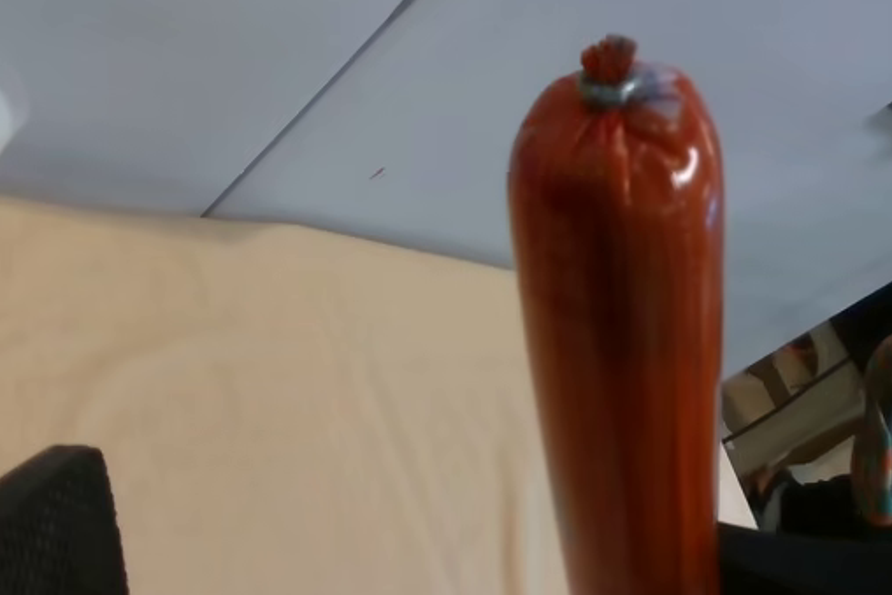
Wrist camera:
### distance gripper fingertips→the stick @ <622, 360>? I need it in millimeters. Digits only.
27

